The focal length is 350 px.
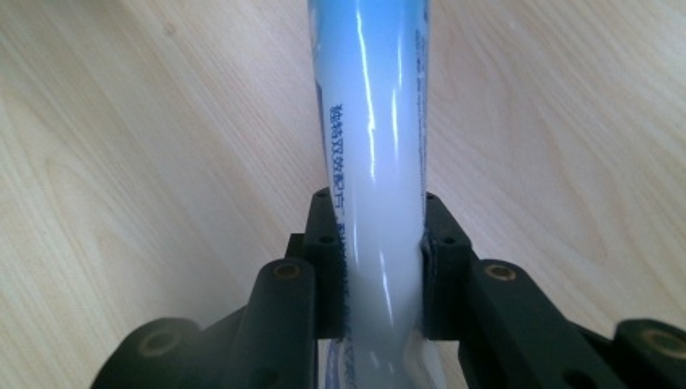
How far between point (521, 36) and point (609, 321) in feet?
0.435

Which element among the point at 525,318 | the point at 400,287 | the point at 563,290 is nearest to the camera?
the point at 525,318

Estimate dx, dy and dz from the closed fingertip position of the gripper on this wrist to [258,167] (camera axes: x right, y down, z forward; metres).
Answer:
(-0.047, -0.019, 0.048)

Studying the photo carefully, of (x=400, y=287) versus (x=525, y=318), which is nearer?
(x=525, y=318)

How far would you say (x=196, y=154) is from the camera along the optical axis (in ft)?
0.531

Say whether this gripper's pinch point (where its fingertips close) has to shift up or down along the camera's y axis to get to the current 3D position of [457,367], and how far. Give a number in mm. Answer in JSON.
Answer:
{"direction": "down", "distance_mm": 66}

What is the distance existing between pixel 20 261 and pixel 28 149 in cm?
5.2

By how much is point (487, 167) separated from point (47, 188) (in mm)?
202

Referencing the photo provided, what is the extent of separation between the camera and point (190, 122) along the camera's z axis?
6.43 inches

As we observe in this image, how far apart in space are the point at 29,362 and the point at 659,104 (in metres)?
0.304

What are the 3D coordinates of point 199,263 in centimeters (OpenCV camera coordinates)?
(-6.4, 3.1, 15.7)

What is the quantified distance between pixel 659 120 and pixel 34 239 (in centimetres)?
28.8

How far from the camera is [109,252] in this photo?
6.24 inches

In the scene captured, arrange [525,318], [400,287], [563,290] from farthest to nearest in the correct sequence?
[563,290] → [400,287] → [525,318]

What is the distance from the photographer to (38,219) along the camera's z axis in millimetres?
160

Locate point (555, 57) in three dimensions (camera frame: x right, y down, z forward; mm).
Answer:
(98, -63, 161)

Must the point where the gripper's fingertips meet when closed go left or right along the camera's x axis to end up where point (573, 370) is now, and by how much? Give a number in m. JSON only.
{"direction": "right", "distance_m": 0.022}

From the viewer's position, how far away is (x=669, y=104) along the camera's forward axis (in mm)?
158

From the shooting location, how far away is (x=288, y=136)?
0.161m

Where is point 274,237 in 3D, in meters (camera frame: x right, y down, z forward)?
(-0.030, 0.019, 0.158)

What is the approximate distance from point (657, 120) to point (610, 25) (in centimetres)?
4.9

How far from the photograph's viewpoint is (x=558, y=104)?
159 millimetres

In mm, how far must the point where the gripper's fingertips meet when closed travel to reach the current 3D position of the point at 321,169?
54

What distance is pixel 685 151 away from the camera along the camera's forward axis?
0.156 metres

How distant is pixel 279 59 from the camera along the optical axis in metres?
0.165
